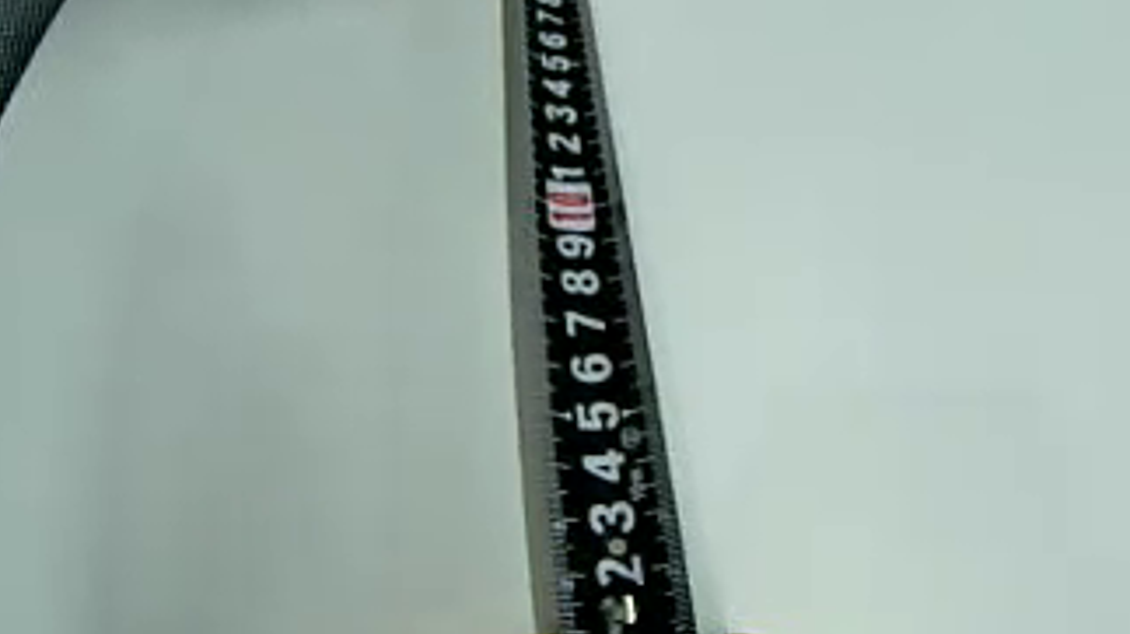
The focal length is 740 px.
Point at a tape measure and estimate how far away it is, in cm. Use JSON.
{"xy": [599, 467], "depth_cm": 13.4}
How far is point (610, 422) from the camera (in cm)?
14.0
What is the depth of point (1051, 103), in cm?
21.6
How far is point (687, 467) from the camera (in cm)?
14.8
